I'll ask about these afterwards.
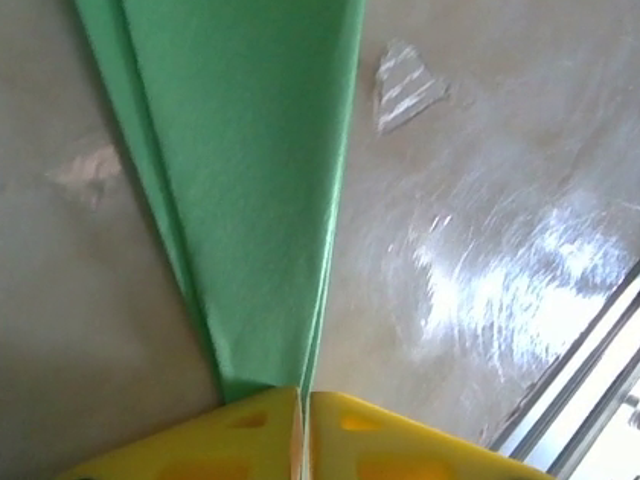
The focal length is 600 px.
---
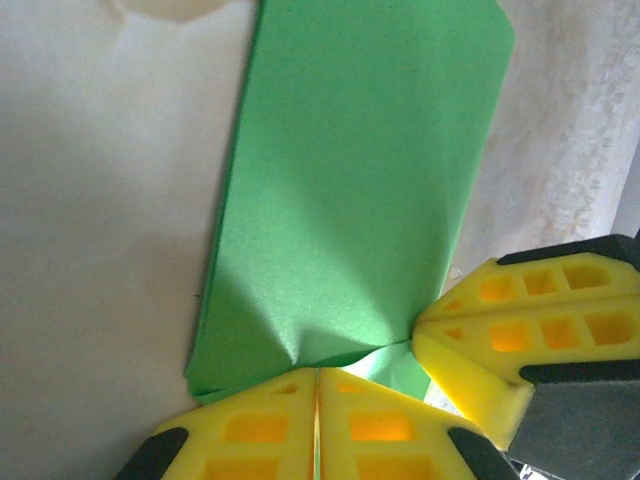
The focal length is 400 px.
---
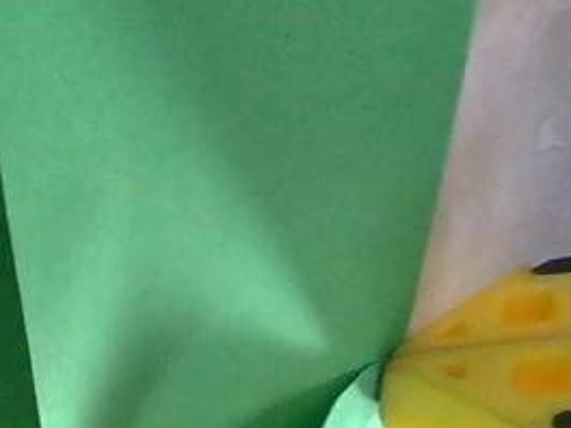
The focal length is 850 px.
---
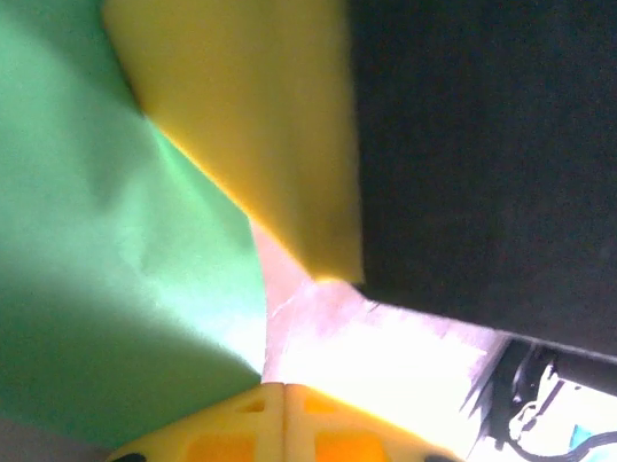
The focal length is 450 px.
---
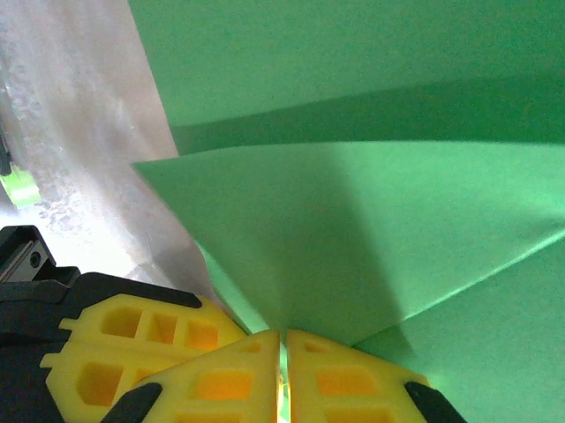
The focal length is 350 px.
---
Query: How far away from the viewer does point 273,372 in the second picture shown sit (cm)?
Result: Roughly 8.4 cm.
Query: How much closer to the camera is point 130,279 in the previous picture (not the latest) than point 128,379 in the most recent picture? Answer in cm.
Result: 2.4 cm.
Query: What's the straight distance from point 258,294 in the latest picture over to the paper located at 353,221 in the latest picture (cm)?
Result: Roughly 4.3 cm.
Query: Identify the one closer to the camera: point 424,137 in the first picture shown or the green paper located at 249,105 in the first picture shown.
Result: The green paper located at 249,105 in the first picture shown.
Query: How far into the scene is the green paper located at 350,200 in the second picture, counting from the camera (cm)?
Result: Roughly 8.7 cm.
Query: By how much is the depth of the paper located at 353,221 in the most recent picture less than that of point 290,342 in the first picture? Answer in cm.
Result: 2.5 cm.
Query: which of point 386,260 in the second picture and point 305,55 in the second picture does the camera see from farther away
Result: Point 386,260 in the second picture.
